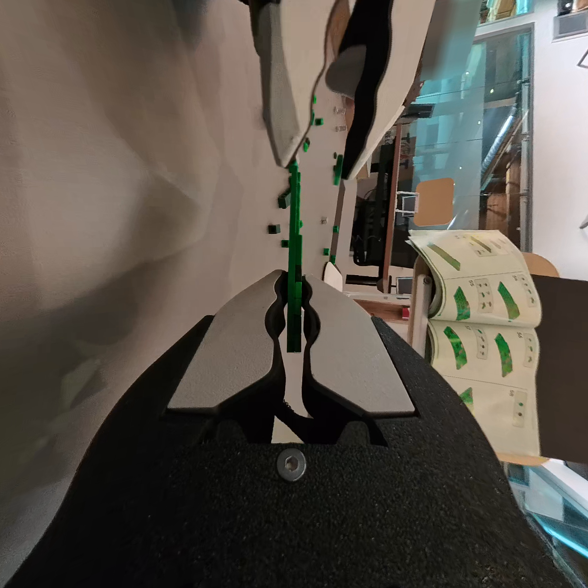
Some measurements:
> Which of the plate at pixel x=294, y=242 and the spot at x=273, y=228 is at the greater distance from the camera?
the spot at x=273, y=228
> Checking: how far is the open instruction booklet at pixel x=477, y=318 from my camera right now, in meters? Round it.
0.38 m
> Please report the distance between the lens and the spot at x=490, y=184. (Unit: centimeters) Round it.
371 cm
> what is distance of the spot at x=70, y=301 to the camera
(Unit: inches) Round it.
4 in
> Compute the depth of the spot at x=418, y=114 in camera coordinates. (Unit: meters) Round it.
3.05 m
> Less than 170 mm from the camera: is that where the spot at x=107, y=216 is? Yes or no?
yes
